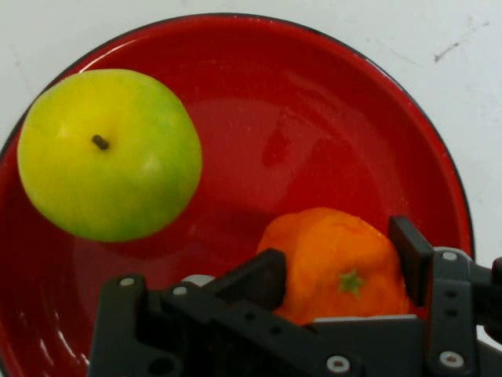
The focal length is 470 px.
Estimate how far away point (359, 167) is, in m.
0.26
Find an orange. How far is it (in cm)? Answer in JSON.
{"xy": [346, 243], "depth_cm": 17.0}
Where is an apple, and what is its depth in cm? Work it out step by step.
Position in the image: (108, 152)
Edges: (17, 155), (201, 155)
Apparent size = 201 - 17 = 184 px
Physical size: about 7.5 cm
Depth = focal length * physical size / apparent size = 470 * 7.5 / 184 = 19.2 cm
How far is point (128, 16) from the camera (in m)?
0.28
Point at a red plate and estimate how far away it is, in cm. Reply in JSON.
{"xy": [314, 102], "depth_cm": 26.0}
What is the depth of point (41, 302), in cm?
22.9
